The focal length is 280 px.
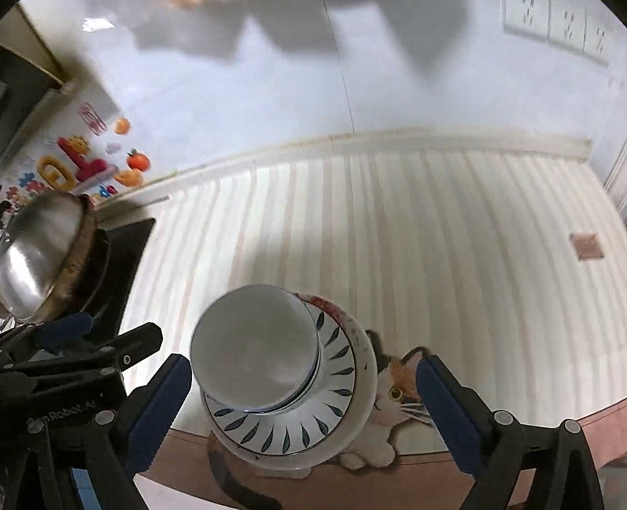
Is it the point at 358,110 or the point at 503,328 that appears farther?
the point at 358,110

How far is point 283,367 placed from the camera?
0.21 metres

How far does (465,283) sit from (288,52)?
396 mm

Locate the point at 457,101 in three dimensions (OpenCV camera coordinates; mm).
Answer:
(234, -253, 371)

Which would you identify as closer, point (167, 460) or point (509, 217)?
point (167, 460)

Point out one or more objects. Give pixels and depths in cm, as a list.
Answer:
- mat (443,249): 35.8 cm
- bowls (254,351): 22.5 cm
- patterned plate (286,429): 25.7 cm

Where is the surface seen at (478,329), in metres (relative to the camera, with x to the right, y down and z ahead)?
(0.199, 0.085, 0.291)

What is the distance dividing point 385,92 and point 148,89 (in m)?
0.39

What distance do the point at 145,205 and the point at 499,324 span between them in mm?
720

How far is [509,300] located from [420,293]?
125 millimetres

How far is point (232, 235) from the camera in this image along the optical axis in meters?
0.46

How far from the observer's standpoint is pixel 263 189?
0.49 metres

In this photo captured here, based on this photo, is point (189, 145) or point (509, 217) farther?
point (189, 145)

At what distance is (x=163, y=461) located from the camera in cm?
27.4

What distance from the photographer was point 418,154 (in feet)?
1.51

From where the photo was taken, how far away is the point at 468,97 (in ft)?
1.18

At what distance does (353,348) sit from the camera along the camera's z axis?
0.28m

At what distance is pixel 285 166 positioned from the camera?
50.3 centimetres
